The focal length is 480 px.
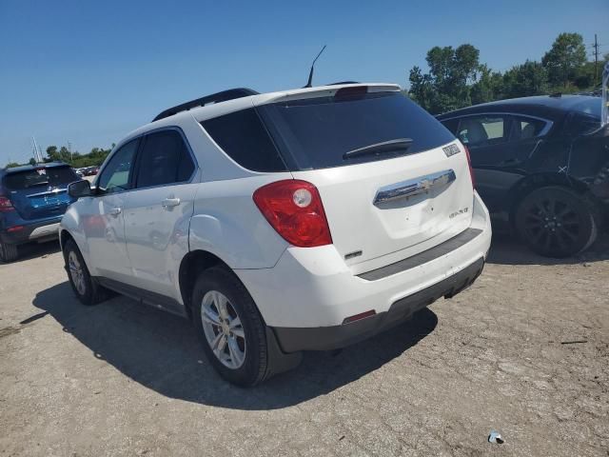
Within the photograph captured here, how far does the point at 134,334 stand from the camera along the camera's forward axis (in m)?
4.45

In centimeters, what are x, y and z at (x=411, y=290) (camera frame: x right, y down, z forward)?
(62, 36, 277)

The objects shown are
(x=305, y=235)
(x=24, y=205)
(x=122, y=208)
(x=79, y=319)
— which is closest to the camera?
(x=305, y=235)

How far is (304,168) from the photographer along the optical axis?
2.64 m

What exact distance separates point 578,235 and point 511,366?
7.87ft

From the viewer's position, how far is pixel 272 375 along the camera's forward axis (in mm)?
2979

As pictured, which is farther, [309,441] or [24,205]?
[24,205]

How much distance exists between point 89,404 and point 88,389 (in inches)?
9.2

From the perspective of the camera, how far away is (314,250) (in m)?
2.55

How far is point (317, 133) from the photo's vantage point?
2.80 m

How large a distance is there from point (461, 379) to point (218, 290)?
161 centimetres

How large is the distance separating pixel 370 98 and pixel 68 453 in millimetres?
2855

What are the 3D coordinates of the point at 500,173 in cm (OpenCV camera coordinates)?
(220, -61, 539)

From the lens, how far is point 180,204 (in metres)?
3.34

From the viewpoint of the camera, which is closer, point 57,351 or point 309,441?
point 309,441

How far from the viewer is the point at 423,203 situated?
3033mm

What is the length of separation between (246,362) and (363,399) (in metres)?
0.74

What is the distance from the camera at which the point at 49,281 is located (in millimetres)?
7129

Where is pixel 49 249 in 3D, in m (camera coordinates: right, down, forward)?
(-5.31, 0.45, 10.02)

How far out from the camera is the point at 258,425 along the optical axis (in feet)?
9.16

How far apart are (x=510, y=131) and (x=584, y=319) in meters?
2.55

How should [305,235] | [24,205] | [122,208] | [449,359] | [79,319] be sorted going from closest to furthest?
[305,235] → [449,359] → [122,208] → [79,319] → [24,205]

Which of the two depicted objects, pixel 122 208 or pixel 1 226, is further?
pixel 1 226
